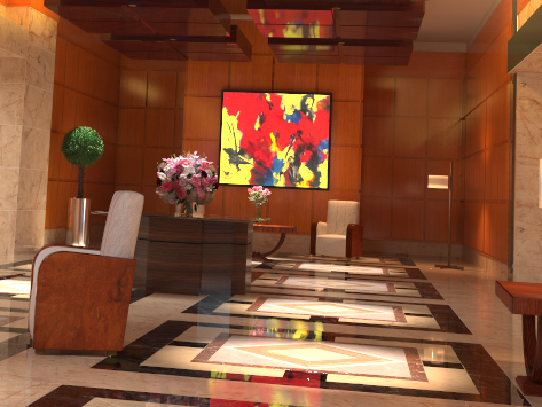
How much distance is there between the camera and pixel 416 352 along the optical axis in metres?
7.01

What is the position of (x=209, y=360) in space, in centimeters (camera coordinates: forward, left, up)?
(611, 37, -92)

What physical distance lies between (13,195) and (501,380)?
9.33 meters

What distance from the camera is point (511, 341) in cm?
794

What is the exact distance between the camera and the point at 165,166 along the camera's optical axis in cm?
1026

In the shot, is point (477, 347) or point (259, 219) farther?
point (259, 219)

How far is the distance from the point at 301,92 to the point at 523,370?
12160 millimetres

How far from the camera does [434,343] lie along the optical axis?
296 inches

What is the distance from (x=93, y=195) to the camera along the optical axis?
19.3m

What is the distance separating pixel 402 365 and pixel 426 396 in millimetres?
968

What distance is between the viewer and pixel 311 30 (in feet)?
45.8

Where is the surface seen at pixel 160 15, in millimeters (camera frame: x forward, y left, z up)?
(13162, 1440, 2468)

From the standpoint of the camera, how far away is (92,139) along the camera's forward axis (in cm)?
1614

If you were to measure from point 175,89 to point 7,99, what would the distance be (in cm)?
705

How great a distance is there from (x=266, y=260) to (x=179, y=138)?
5.98m

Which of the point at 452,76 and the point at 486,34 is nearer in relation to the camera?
the point at 486,34

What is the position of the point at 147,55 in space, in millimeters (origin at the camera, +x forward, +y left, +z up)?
(17218, 2117, 2529)

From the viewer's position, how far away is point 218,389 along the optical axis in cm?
525

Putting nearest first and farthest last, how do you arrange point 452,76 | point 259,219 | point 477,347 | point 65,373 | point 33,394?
point 33,394 → point 65,373 → point 477,347 → point 259,219 → point 452,76

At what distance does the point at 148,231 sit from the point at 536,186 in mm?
5676

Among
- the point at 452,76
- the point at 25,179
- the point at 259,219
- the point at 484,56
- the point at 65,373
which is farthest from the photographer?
the point at 452,76

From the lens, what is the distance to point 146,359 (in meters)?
5.99

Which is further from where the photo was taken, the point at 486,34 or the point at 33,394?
the point at 486,34
